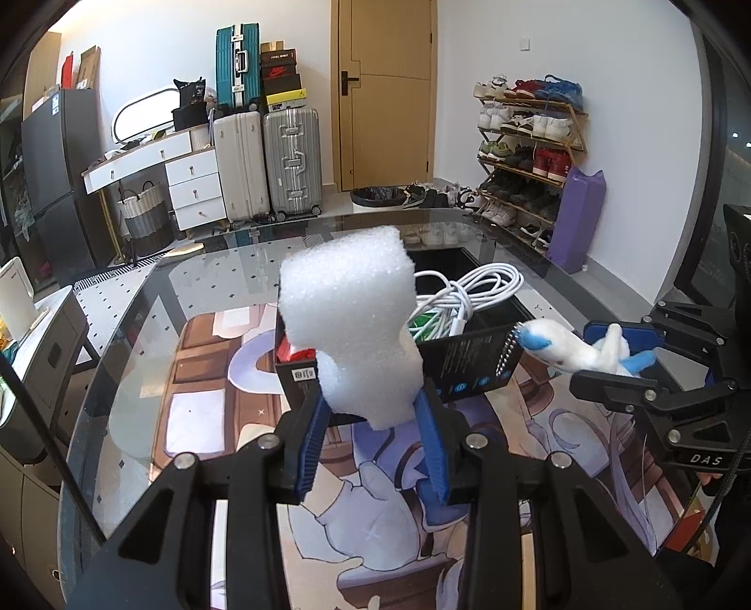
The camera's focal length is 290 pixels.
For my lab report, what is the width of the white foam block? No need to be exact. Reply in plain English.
35 millimetres or so.
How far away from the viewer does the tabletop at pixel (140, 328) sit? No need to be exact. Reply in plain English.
About 284 millimetres from the camera.
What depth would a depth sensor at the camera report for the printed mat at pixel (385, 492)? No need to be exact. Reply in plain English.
The camera is 160 millimetres from the printed mat.
